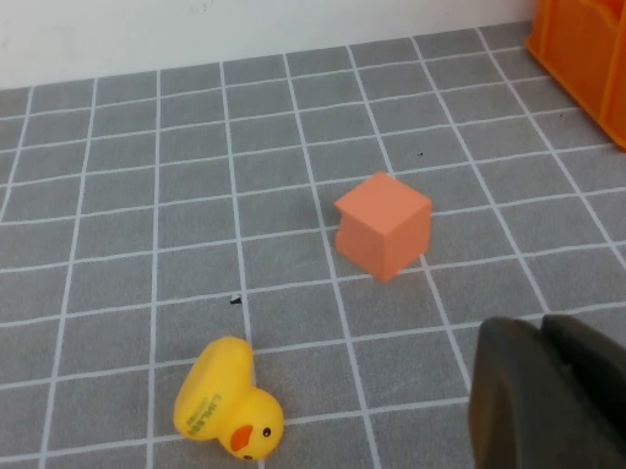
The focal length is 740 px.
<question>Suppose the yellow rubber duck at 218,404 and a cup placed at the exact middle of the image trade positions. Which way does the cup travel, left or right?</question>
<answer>left</answer>
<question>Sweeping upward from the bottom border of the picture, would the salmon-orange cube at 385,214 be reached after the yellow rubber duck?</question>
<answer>yes</answer>
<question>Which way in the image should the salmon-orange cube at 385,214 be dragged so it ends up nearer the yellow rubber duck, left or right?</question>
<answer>left</answer>
